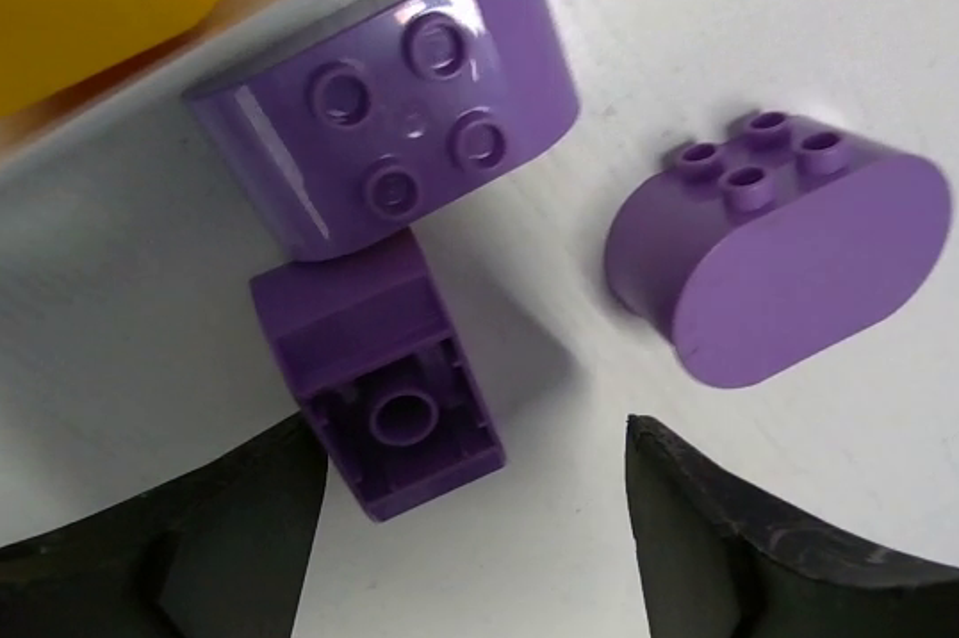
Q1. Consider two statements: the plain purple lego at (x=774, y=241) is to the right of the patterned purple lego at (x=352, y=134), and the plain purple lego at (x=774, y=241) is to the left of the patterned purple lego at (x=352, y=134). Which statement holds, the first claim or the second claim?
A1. The first claim

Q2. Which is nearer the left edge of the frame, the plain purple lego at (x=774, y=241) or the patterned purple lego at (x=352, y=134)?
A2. The patterned purple lego

